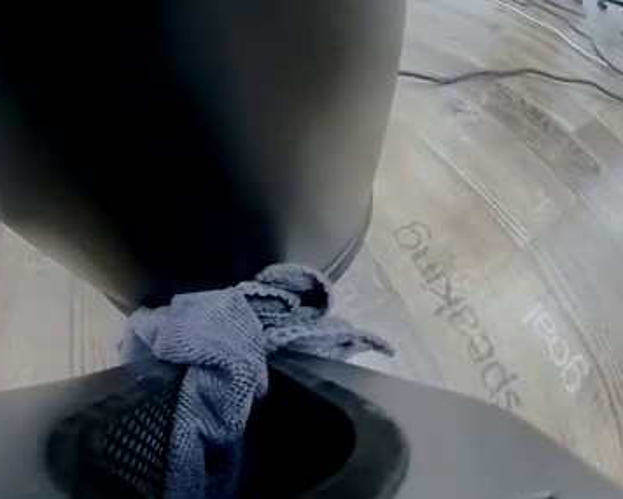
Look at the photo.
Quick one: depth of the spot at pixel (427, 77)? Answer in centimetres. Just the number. 26.7
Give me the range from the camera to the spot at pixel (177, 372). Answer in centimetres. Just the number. 7.9
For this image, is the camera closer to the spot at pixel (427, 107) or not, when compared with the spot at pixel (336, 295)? No
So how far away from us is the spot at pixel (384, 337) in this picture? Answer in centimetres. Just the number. 13.9
